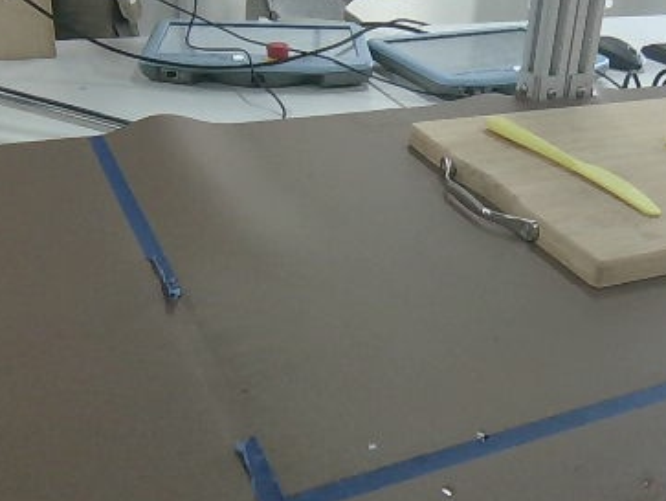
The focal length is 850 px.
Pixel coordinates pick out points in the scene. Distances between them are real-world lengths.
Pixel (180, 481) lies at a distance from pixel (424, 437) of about 9.7cm.
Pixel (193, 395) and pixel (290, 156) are 27.8cm apart.
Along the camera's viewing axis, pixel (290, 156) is 61.7cm out.
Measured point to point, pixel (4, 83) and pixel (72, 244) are 66.5cm apart.
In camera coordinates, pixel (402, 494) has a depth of 32.0cm.
